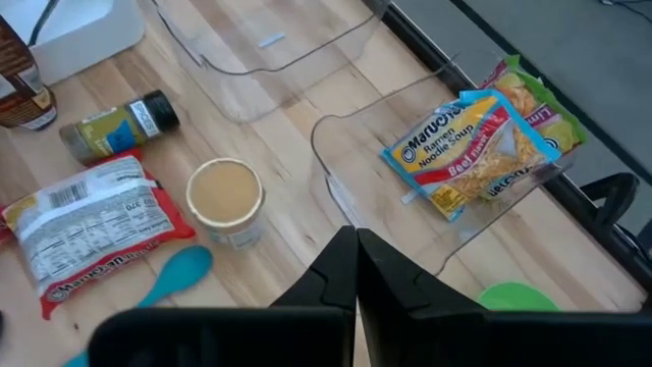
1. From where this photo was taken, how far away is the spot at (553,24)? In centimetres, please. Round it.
205 cm
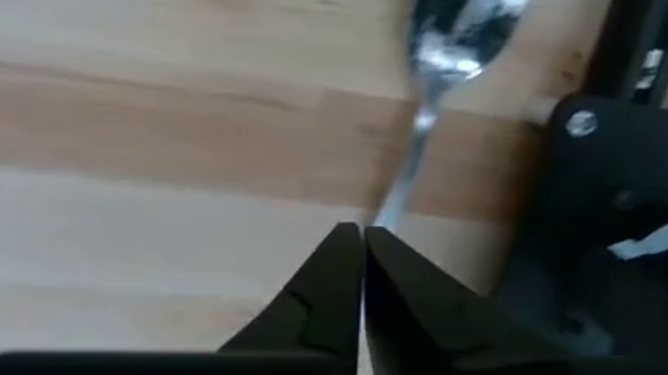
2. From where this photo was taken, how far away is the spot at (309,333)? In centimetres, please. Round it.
6 cm
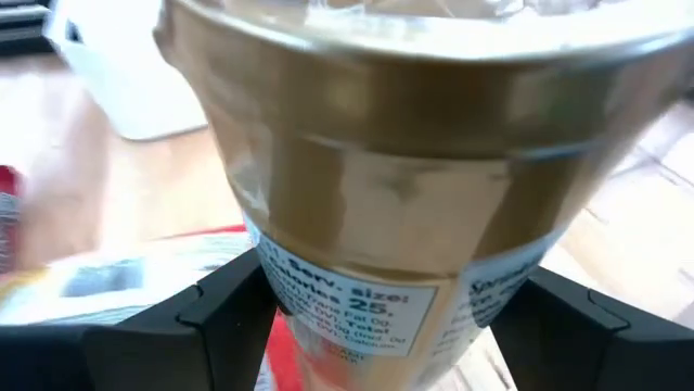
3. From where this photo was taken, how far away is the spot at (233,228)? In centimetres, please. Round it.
19 cm
